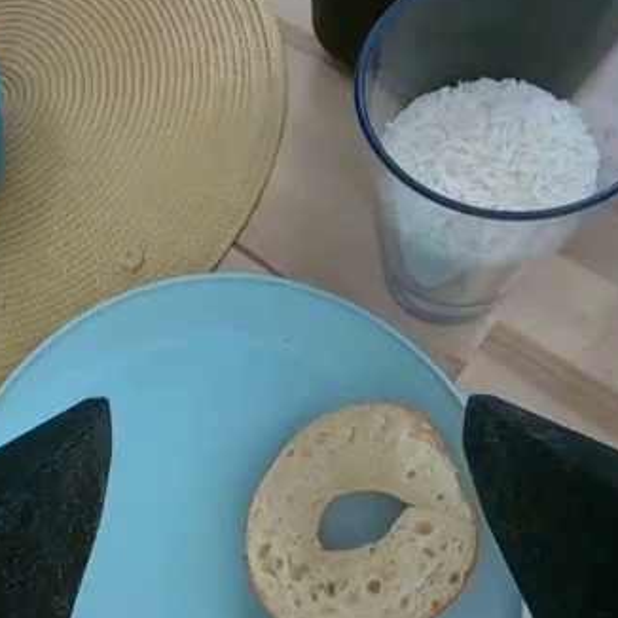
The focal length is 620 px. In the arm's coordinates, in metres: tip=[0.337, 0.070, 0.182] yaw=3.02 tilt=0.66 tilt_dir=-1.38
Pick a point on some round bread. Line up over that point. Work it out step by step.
Round bread: at (363, 527)
Spot straight below the gripper: (360, 470)
Gap right in the picture ≈ -0.001 m
Gap up in the picture ≈ -0.024 m
Picture right, in the arm's axes = (cos(yaw), sin(yaw)) = (cos(3.02), sin(3.02)) = (-0.993, 0.121)
Picture up, in the arm's axes = (-sin(yaw), cos(yaw)) = (-0.121, -0.993)
Move = gap right · picture right + gap up · picture up = -0.001 · (-0.993, 0.121) + (-0.024) · (-0.121, -0.993) = (0.004, 0.024) m
Target = tip + move = (0.337, 0.070) + (0.004, 0.024) = (0.341, 0.094) m
Distance to move = √(0.004² + 0.024²) = 0.024 m
Lined up already (within 0.02 m)? 0.024 ≥ 0.02, so no
